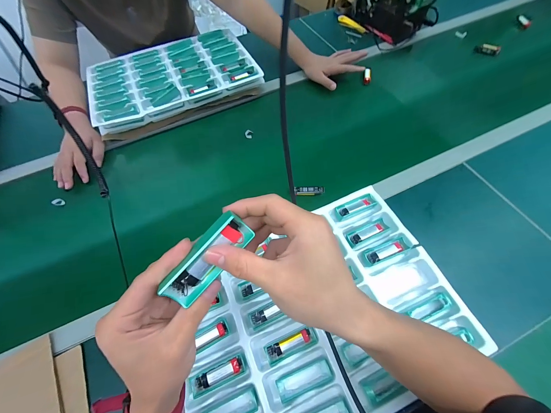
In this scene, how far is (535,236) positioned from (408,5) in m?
0.678

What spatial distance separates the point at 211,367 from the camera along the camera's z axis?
1.151 ft

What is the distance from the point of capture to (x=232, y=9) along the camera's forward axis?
66.8cm

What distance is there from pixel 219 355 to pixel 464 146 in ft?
2.215

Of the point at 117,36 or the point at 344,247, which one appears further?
the point at 117,36

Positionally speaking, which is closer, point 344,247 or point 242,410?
point 242,410

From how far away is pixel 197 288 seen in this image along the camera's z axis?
0.187m

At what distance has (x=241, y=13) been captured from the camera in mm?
669

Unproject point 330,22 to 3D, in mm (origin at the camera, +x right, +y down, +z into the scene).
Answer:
(195, -654, 833)

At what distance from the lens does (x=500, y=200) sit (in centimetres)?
47.6

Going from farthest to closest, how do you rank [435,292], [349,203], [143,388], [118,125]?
[118,125] > [349,203] > [435,292] > [143,388]

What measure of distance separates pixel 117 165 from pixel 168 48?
1.291 ft

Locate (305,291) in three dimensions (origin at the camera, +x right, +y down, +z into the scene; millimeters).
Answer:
(21, 60, 164)

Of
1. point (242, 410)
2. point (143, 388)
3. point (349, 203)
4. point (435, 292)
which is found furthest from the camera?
point (349, 203)

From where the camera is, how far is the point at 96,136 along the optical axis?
1.902 feet

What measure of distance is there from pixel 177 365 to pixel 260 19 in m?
0.819

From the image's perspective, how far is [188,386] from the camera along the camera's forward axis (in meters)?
0.337

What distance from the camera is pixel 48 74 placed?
0.666 m

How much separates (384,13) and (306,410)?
1025mm

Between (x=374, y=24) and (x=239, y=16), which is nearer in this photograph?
(x=239, y=16)

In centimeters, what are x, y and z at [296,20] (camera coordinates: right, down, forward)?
(7.5, -67.0, 84.4)

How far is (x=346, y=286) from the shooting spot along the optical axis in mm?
175

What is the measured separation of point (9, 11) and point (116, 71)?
27.47 inches
